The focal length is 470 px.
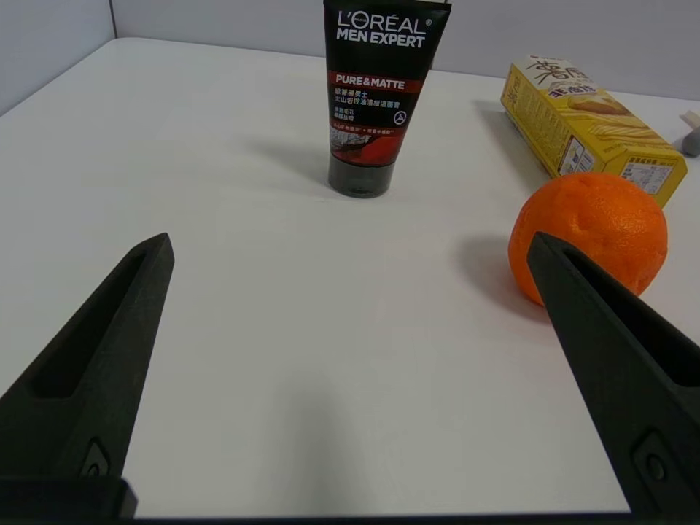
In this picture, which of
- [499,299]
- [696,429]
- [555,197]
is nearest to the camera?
[696,429]

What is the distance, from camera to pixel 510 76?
1.618 ft

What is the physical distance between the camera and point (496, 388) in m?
0.233

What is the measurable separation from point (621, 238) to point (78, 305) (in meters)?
0.276

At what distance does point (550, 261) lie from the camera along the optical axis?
11.6 centimetres

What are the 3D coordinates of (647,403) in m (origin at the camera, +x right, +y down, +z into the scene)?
(0.050, 0.024, 0.081)

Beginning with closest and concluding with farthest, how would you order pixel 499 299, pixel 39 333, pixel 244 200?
1. pixel 39 333
2. pixel 499 299
3. pixel 244 200

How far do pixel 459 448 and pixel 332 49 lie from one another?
9.58 inches

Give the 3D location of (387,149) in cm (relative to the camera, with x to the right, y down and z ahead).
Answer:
(2.5, -7.8, 32.8)

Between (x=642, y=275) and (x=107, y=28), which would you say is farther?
(x=107, y=28)

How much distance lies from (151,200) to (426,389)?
0.730ft

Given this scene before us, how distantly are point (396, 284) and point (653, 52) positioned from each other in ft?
1.772

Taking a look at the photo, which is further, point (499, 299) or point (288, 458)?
point (499, 299)

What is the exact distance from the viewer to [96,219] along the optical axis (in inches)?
11.59

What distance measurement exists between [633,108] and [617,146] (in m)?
0.324

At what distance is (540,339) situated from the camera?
262mm

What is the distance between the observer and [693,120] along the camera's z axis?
1.830 feet

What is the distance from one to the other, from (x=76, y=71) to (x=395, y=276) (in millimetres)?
430

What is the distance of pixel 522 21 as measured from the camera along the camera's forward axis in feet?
1.886

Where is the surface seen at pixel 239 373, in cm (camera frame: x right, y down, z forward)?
(-5.3, 5.3, 22.0)

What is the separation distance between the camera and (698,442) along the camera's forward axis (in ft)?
0.231

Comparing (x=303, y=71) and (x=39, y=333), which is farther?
(x=303, y=71)

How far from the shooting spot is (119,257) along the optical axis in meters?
0.271
